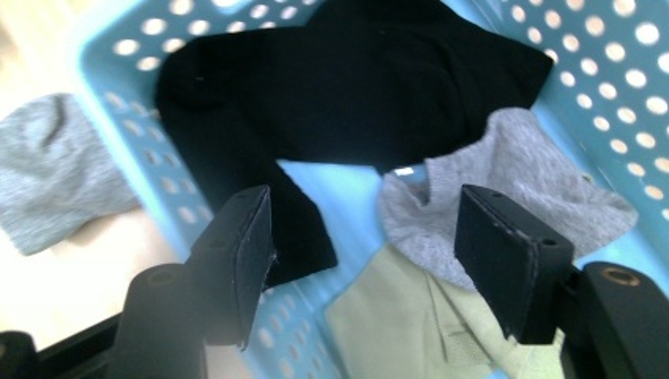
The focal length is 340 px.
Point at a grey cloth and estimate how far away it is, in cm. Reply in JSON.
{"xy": [63, 187], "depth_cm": 18.1}
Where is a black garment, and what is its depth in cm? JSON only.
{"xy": [373, 89], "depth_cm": 19.6}
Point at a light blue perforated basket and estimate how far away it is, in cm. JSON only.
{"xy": [600, 108], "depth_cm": 17.6}
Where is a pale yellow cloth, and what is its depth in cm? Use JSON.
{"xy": [414, 327], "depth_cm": 19.6}
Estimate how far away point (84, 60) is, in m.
0.14
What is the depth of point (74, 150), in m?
0.18
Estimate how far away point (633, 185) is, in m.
0.18
